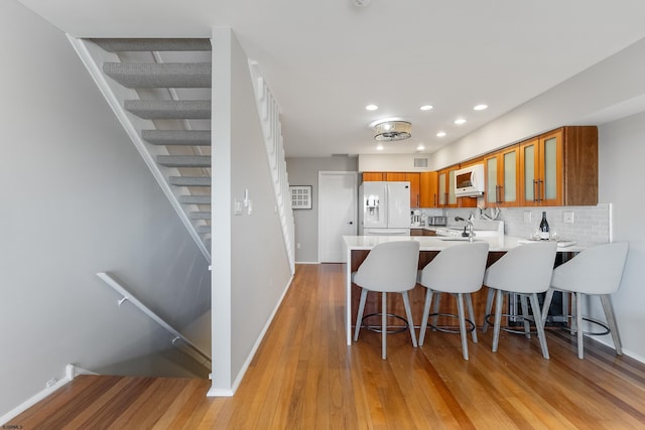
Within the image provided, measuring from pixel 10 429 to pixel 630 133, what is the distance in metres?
4.68

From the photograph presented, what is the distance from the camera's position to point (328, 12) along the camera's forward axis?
1742 mm

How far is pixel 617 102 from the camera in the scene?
2162mm

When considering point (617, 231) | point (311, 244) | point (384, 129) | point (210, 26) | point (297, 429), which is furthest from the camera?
point (311, 244)

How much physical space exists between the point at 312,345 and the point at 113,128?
96.9 inches

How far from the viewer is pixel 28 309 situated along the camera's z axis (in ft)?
5.52

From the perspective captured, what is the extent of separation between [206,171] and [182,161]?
2.77ft

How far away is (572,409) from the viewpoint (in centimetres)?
170

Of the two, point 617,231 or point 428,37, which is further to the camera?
point 617,231

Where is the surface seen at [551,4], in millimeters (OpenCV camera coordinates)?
(1341, -1232, 1674)

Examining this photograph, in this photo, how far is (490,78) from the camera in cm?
256

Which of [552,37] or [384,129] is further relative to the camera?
[384,129]

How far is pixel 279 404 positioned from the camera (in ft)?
5.73

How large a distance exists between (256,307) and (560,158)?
314cm

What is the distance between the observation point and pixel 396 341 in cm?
260

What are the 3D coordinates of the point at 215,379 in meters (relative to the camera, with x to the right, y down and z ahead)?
(-0.69, 1.05, 1.83)

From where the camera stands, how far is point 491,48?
2115mm

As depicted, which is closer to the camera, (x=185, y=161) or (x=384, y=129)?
(x=185, y=161)

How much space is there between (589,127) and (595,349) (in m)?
1.97

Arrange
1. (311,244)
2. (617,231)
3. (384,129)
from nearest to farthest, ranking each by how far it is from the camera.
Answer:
(617,231) < (384,129) < (311,244)

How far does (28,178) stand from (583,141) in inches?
169

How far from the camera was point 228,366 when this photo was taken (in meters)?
1.83

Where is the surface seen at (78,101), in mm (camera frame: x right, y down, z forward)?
(-1716, -800, 2010)
